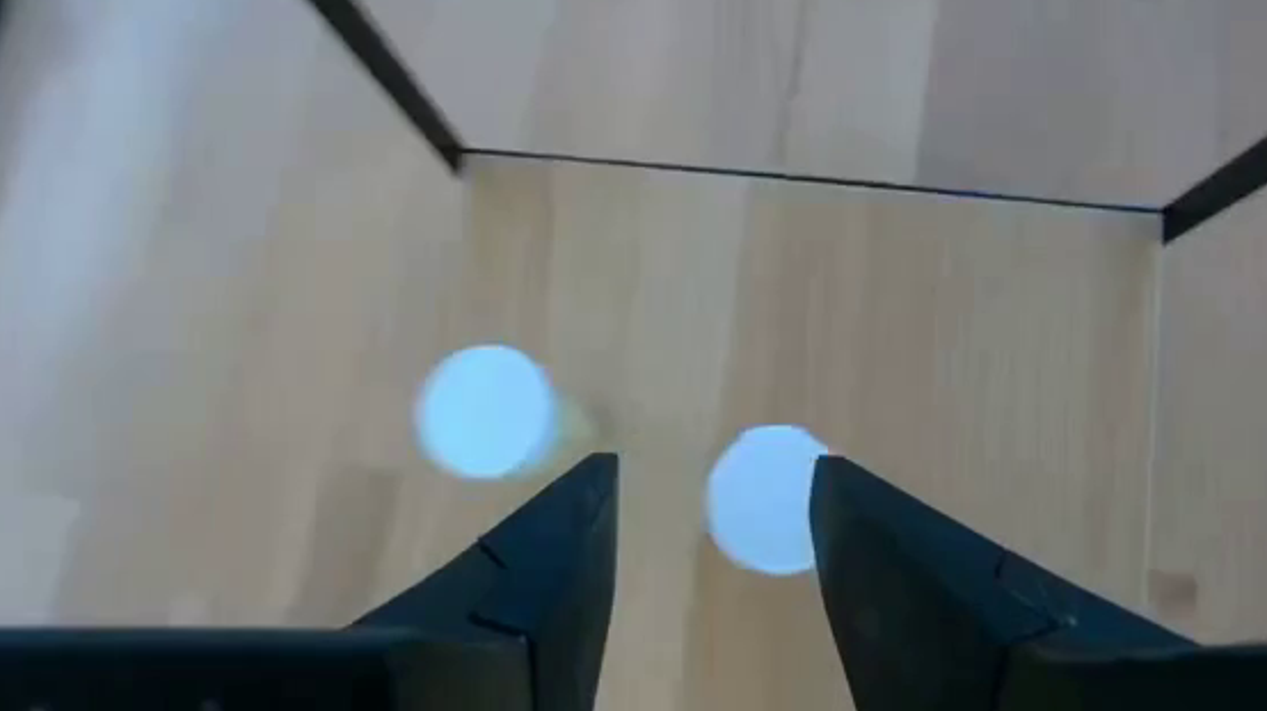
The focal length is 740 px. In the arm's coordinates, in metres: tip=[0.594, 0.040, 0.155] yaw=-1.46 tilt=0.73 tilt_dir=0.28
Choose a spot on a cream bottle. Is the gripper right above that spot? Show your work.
Cream bottle: at (767, 497)
Going straight down, the gripper lands at: (730, 527)
Offset right in the image ~ 0.008 m
Offset up in the image ~ 0.005 m
Image right, in the arm's axes = (cos(yaw), sin(yaw)) = (cos(-1.46), sin(-1.46)) = (0.111, -0.994)
Image up, in the arm's axes = (-sin(yaw), cos(yaw)) = (0.994, 0.111)
Move = offset right * image right + offset up * image up = 0.008 * (0.111, -0.994) + 0.005 * (0.994, 0.111) = (0.006, -0.007) m
New position = tip + move = (0.594, 0.040) + (0.006, -0.007) = (0.600, 0.033) m
Distance to move = sqrt(0.006**2 + (-0.007)**2) = 0.009 m
Lined up (within 0.02 m)? 0.009 < 0.02, so yes
